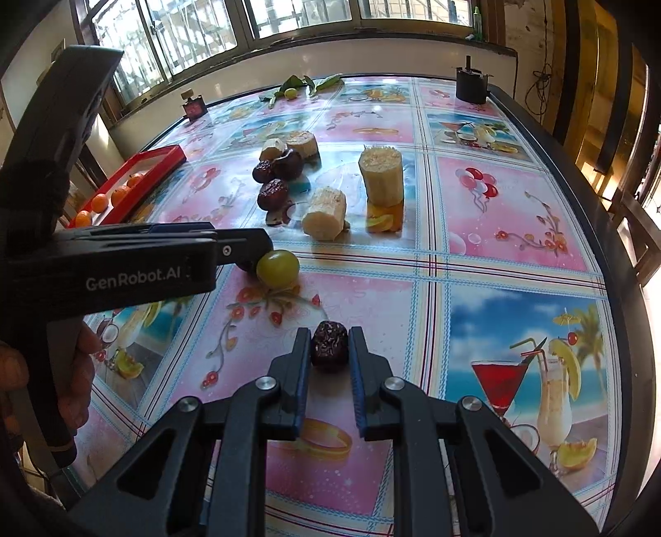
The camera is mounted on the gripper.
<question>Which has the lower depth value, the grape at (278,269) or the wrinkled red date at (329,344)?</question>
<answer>the wrinkled red date</answer>
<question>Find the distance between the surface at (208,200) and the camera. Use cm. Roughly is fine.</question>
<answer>around 22 centimetres</answer>
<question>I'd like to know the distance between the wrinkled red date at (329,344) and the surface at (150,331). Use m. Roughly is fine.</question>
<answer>around 0.13 metres</answer>
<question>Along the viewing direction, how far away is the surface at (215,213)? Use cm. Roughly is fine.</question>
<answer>around 21 centimetres</answer>
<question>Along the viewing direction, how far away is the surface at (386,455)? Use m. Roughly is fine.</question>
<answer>around 0.09 metres</answer>
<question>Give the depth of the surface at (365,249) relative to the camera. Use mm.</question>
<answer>around 155 millimetres</answer>
